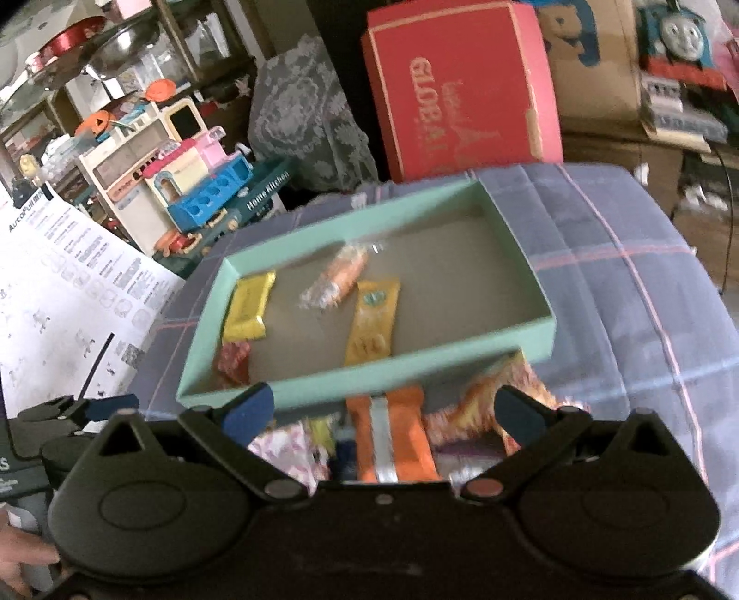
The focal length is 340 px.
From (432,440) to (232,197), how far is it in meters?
0.947

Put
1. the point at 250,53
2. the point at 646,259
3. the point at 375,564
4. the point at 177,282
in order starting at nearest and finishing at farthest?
the point at 375,564, the point at 646,259, the point at 177,282, the point at 250,53

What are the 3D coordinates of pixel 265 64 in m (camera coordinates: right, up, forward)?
(-0.448, 0.922, 1.021)

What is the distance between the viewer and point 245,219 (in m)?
0.892

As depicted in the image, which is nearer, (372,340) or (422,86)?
(372,340)

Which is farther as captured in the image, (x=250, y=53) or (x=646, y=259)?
(x=250, y=53)

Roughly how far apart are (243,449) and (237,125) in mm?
1356

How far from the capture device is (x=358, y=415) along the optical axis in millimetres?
287

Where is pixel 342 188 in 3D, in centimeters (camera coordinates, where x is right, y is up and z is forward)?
(-13.2, 38.7, 108.3)

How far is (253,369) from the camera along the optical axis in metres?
0.380

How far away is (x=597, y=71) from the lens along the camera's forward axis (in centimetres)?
44.6

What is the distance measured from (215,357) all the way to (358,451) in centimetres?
24.9

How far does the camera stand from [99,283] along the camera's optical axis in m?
0.544

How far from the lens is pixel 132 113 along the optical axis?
709 millimetres

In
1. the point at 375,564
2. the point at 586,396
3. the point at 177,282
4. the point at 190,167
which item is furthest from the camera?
the point at 190,167

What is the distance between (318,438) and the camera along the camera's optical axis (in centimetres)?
27.9

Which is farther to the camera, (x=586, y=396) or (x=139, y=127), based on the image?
(x=139, y=127)

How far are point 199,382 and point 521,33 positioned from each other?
72.6 centimetres

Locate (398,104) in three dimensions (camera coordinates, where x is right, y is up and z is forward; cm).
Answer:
(2.9, 38.1, 57.0)

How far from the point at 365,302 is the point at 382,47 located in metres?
0.502

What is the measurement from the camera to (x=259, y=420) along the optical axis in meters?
0.109

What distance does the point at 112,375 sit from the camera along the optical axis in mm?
486

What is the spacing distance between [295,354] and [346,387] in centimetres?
10.4
